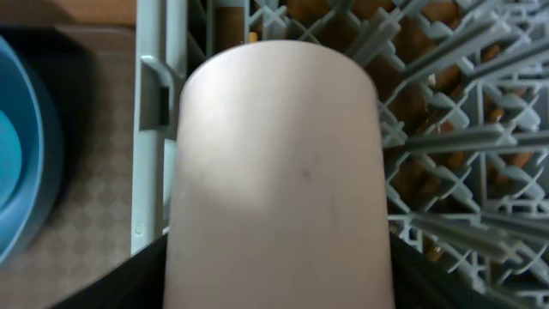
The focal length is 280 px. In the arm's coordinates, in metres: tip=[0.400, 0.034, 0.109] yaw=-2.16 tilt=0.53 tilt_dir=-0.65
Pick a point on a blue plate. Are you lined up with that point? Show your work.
Blue plate: pixel (31, 137)
Going straight down, the gripper lands at: (271, 255)
Gap right in the picture: about -0.171 m
Gap up in the picture: about 0.055 m
Picture right, in the arm's axes = (cos(yaw), sin(yaw)) = (cos(-2.16), sin(-2.16)) = (-0.556, -0.831)
Picture up, in the arm's axes = (-sin(yaw), cos(yaw)) = (0.831, -0.556)
Move = gap right * picture right + gap up * picture up = -0.171 * (-0.556, -0.831) + 0.055 * (0.831, -0.556) = (0.141, 0.112) m
New position = tip + move = (0.400, 0.034) + (0.141, 0.112) = (0.541, 0.146) m
Length of the move = sqrt(0.141^2 + 0.112^2) = 0.180 m
Lined up (within 0.02 m)? 0.180 >= 0.02, so no
